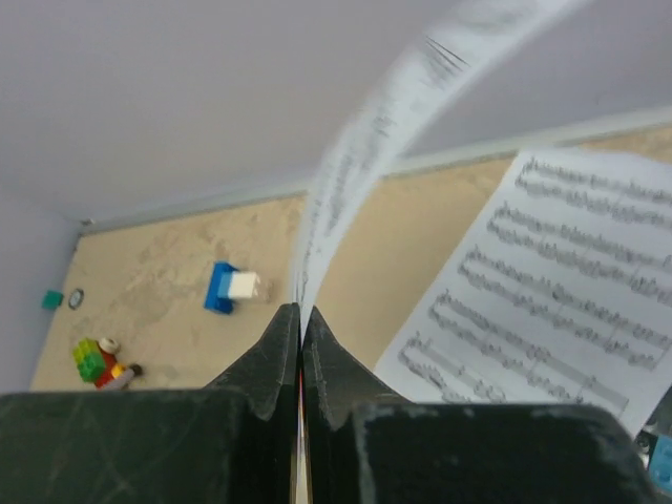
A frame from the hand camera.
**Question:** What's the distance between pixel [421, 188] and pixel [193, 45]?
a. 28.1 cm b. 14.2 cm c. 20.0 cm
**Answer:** a

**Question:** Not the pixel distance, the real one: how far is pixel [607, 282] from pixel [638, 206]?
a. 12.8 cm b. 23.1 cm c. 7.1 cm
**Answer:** c

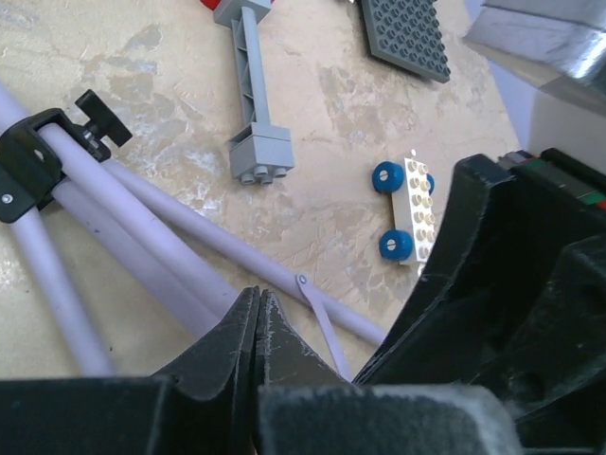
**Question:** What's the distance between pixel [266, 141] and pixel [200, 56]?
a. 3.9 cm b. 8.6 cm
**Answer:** b

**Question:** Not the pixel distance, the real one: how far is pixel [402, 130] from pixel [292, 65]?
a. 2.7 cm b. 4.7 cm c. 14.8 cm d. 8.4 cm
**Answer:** c

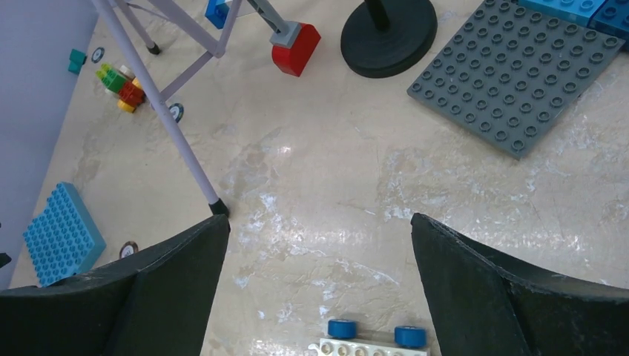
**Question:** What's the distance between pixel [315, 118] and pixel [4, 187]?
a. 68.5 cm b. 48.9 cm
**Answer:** a

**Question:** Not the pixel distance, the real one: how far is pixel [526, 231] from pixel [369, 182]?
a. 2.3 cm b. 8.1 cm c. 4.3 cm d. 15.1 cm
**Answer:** d

